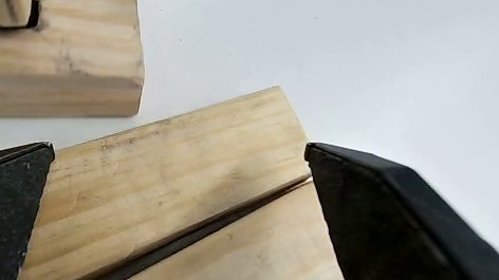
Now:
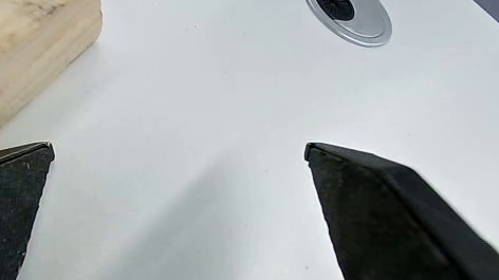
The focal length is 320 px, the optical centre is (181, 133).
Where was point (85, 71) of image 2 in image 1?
out of view
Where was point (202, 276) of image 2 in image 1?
[251, 20]
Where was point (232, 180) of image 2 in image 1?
out of view
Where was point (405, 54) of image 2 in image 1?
out of view
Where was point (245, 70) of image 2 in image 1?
out of view
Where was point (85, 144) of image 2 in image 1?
out of view
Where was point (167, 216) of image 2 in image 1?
out of view
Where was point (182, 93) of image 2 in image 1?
out of view
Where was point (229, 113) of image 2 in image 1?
out of view
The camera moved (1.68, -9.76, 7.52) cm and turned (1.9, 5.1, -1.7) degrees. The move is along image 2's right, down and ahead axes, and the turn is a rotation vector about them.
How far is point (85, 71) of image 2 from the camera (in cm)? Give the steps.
Match in image 1: out of view, so can't triangulate
Depth: about 11.9 cm
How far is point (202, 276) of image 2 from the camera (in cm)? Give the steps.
Match in image 1: (251, 20)
Lens distortion: small
Without the rotation = (251, 20) rotated by (-1.9, -5.1, 1.7) degrees = (224, 35)
Shift in y = 35 - 276 = -241 px
Pixels from centre = 35 - 133 = -98 px
Depth = (focal length * move down - pixels from centre * move ahead) / shift = (320 * (-9.76) - (-98) * 7.52) / (-241) = (-3123.2 - (-736.96)) / (-241) = -2386.24 / (-241) = 9.9 cm
